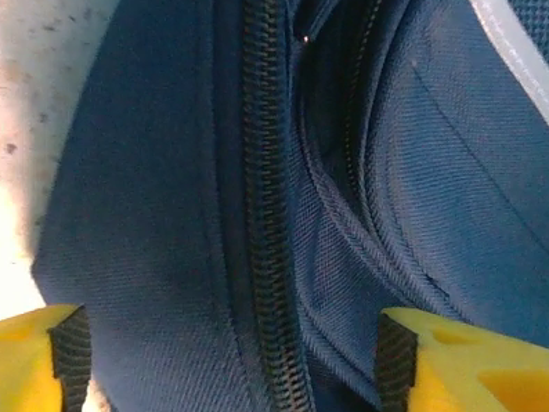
the dark toothed zip track @ (x=257, y=152) separation from fingertips: 32 millimetres.
